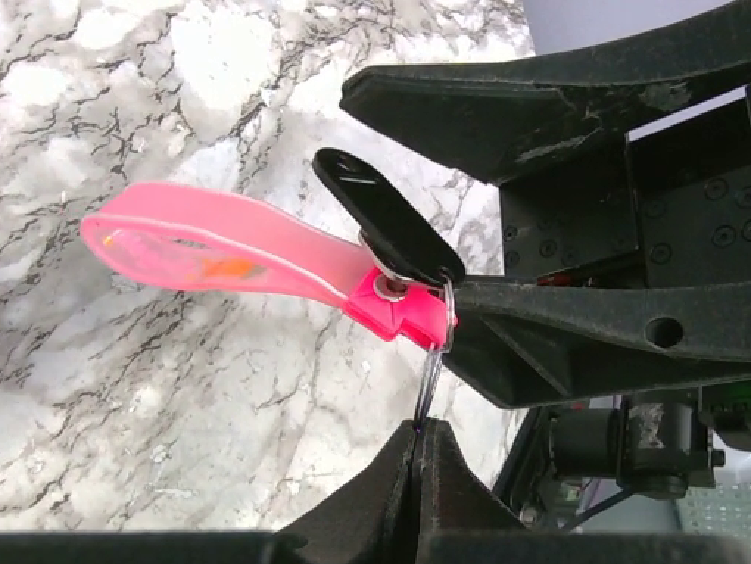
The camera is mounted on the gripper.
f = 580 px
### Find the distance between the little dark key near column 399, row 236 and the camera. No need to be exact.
14 cm

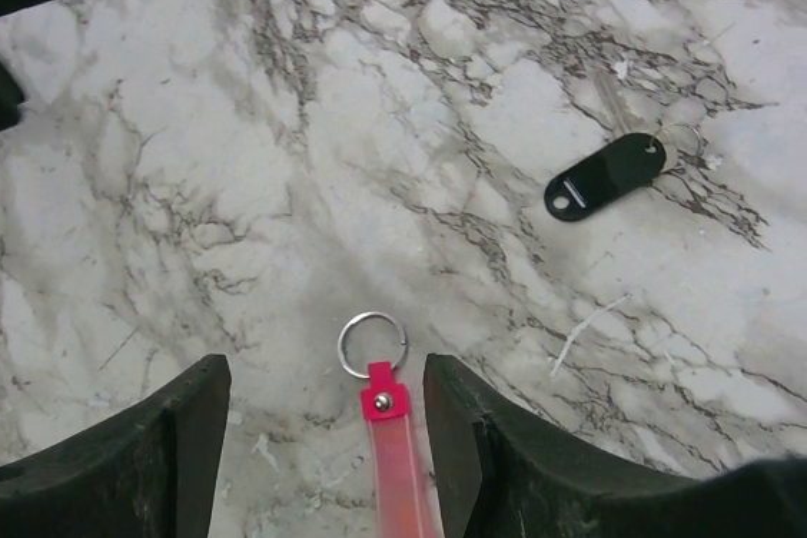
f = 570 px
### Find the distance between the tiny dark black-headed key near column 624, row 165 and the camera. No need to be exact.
22 cm

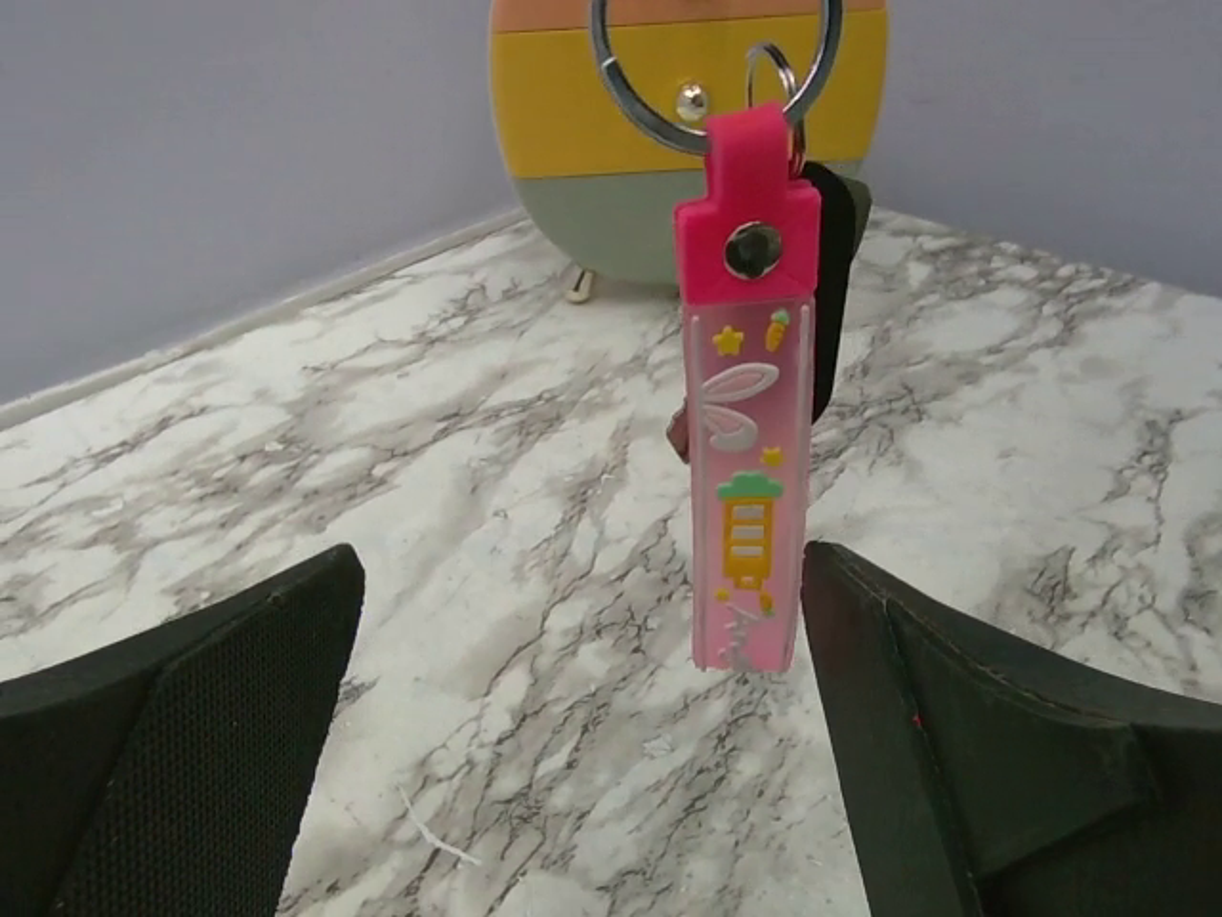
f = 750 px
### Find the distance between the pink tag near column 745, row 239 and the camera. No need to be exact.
9 cm

